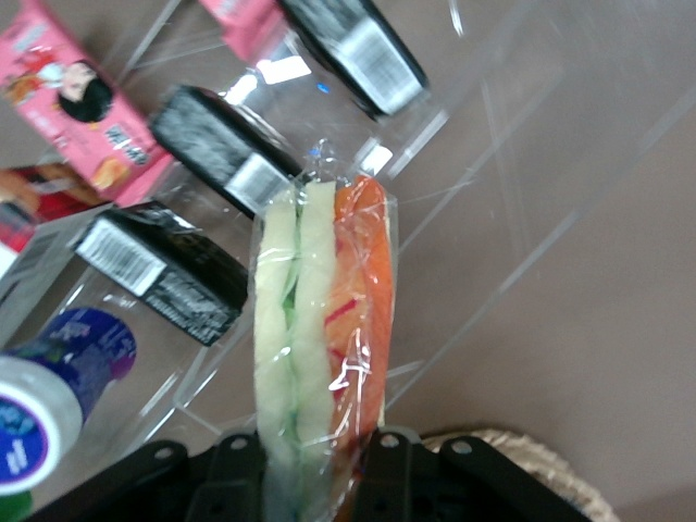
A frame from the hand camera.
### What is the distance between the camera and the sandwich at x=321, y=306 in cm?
12.3 cm.

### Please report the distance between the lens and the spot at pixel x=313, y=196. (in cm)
13.8 cm.

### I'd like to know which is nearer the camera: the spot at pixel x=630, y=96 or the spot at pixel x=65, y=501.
The spot at pixel x=65, y=501.

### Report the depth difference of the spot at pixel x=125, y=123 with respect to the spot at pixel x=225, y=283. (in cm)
4.1 cm.

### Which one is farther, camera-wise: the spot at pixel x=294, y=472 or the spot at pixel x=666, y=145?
The spot at pixel x=666, y=145.

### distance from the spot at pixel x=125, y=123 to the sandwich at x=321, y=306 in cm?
19.2 cm.

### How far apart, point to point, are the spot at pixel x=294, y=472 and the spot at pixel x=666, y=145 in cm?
36.5 cm.

